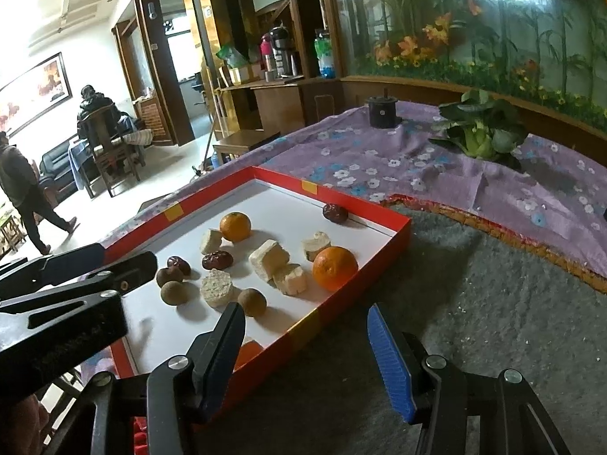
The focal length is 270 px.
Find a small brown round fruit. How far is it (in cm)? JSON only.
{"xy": [251, 300], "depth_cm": 19.6}
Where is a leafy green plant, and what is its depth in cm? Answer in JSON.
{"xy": [483, 126], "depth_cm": 33.6}
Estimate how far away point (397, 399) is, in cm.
6.9
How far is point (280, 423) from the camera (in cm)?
14.5
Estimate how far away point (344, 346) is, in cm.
18.0
